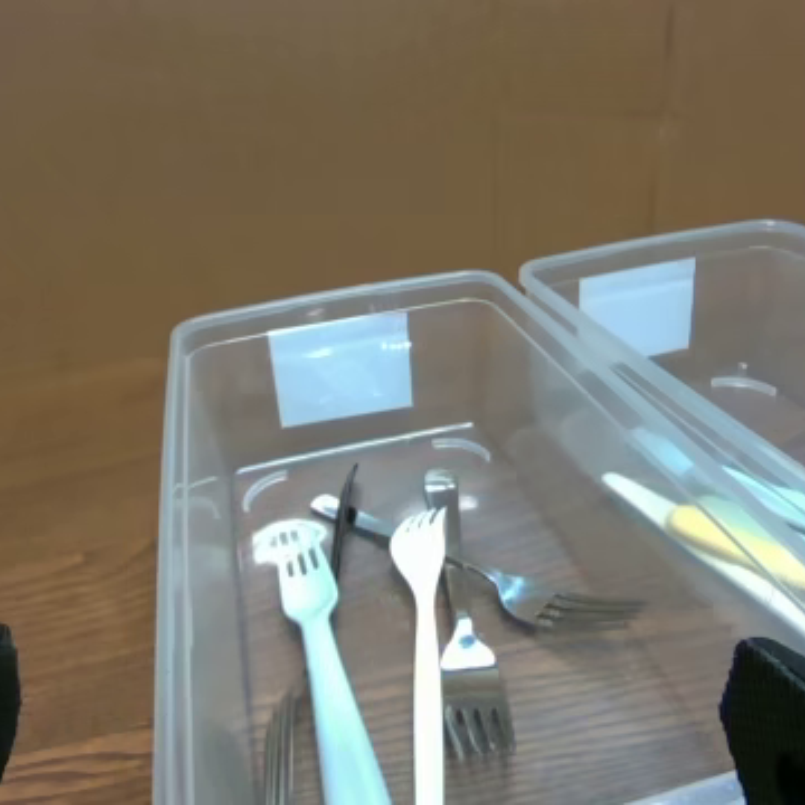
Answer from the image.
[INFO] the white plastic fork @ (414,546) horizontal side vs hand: right
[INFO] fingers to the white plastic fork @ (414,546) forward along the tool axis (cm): 22
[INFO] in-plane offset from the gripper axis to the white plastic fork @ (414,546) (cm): 2 right / 15 down
